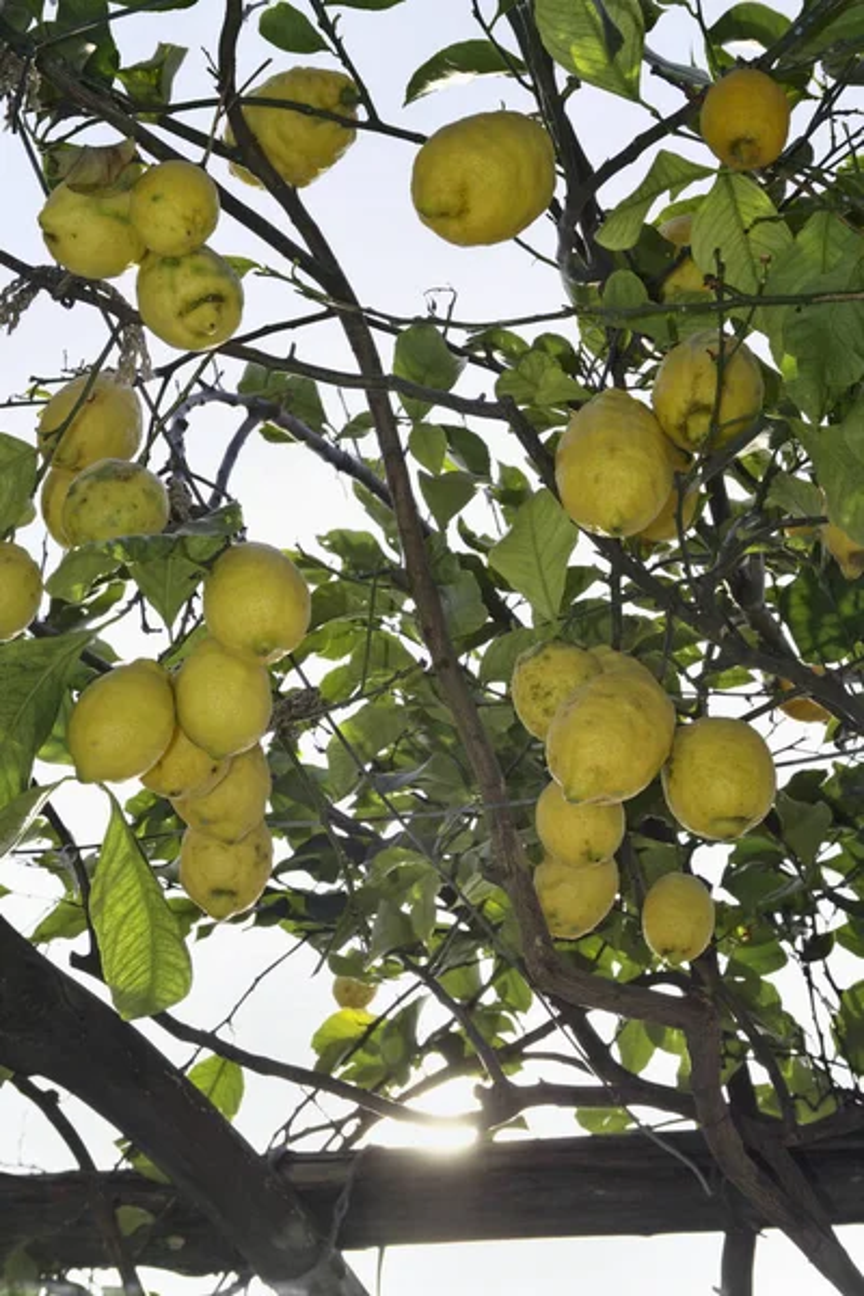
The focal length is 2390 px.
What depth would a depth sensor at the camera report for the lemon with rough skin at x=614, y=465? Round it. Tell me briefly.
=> 1.3 meters.
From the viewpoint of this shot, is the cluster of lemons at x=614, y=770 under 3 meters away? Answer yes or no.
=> Yes.
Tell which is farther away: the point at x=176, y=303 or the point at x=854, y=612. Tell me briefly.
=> My answer is the point at x=854, y=612.
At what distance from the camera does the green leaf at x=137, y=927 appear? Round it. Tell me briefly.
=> I'd say 1.4 meters.
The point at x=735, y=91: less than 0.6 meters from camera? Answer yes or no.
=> No.
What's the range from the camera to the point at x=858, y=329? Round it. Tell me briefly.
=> Depth: 1.3 meters.
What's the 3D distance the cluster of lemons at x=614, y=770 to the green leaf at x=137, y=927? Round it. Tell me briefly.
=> It comes to 0.3 meters.
